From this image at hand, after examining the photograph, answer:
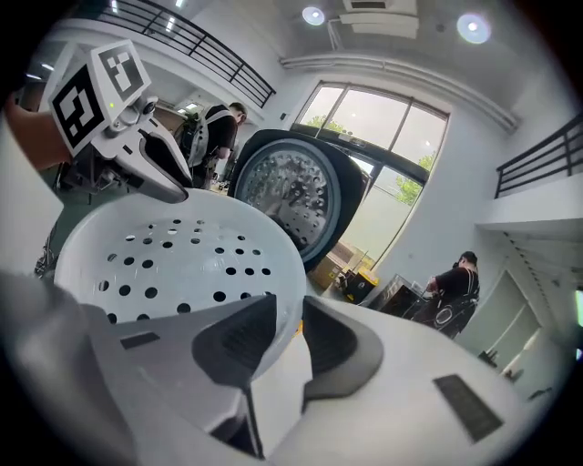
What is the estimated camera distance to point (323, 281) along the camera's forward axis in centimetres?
209.5

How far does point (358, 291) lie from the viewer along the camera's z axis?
205.7 cm

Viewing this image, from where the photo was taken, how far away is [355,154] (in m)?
2.612

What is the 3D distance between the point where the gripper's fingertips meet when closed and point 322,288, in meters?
2.230

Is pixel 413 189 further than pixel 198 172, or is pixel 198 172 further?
pixel 413 189

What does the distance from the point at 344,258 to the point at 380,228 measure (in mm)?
980

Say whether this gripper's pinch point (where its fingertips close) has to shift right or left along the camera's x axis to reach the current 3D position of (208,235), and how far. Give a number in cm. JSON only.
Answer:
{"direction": "left", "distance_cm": 9.5}

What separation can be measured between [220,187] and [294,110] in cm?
337.7

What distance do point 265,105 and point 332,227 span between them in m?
5.395

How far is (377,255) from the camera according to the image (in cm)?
245.7

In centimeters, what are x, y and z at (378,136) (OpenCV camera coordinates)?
(186.0, -202.5, 232.8)

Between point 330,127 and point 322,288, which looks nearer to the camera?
point 322,288

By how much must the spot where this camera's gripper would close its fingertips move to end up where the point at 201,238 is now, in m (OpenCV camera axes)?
(-0.101, -0.044, 0.041)

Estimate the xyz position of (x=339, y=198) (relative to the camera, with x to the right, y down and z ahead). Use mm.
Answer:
(66, -45, 183)

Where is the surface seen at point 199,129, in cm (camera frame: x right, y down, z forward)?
(-69.3, -75.6, 76.8)

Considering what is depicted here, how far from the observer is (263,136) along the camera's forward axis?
230 mm

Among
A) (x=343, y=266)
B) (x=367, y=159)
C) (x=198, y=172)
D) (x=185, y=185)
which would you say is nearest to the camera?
(x=185, y=185)

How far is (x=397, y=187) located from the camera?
7.423ft

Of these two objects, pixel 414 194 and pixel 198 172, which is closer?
pixel 198 172

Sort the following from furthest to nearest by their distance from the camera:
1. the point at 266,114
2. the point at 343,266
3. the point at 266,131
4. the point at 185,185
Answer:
1. the point at 266,114
2. the point at 343,266
3. the point at 266,131
4. the point at 185,185

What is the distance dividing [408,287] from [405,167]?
2.228 metres

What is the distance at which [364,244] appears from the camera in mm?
2597

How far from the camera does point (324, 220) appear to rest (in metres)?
0.201

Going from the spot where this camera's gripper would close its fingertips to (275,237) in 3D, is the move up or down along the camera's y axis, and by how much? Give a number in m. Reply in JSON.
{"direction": "up", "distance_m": 0.046}

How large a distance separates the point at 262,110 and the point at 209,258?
499.0 cm

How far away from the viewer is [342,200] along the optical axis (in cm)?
18.2

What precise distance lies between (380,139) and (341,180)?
3.371m
